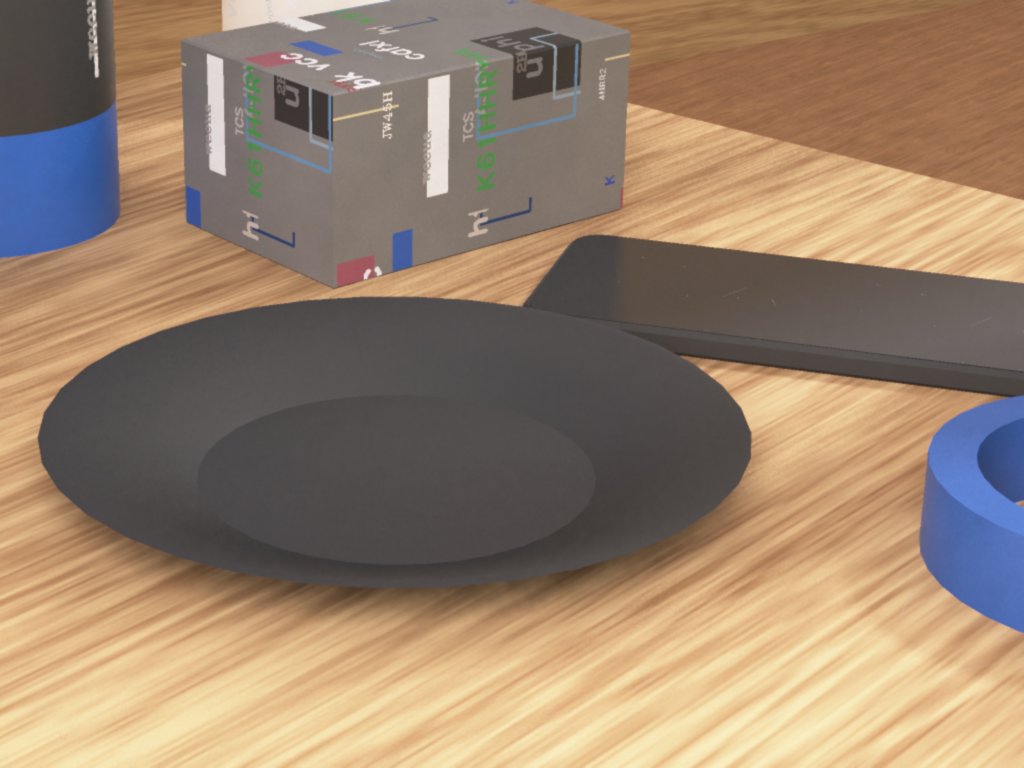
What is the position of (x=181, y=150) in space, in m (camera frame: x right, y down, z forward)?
(-0.120, -0.085, 0.878)

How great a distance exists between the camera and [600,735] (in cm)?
51.0

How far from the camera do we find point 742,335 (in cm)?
70.1

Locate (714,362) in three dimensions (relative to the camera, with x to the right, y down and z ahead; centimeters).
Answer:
(5.9, -0.6, 70.3)

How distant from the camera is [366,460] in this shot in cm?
62.5

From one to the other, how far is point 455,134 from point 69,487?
235 mm

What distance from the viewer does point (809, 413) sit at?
671 mm

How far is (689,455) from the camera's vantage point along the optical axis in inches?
24.00

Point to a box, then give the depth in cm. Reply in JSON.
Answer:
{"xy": [402, 132], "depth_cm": 74.9}

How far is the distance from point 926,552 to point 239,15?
0.44 meters

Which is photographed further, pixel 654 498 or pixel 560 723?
pixel 654 498

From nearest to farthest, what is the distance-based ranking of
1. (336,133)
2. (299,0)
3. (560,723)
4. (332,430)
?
(560,723)
(332,430)
(336,133)
(299,0)

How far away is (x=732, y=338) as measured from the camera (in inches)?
27.58

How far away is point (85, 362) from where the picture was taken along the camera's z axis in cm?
69.1

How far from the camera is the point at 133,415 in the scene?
2.058 ft

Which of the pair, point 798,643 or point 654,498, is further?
point 654,498

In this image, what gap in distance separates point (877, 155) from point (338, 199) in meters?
3.31
